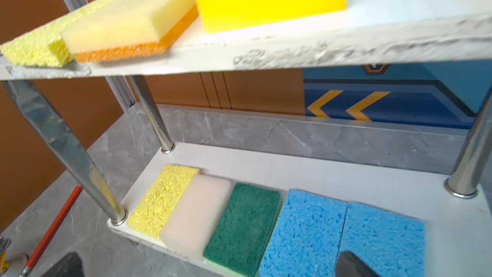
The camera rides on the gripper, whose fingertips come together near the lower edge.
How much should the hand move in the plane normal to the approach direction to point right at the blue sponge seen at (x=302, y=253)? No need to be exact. 11 centimeters right, then 19 centimeters down
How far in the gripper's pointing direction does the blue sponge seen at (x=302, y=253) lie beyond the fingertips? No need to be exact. 15 centimeters
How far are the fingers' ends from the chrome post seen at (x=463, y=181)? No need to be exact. 37 centimeters
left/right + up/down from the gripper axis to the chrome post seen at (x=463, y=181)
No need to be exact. 30 centimeters right, then 11 centimeters down
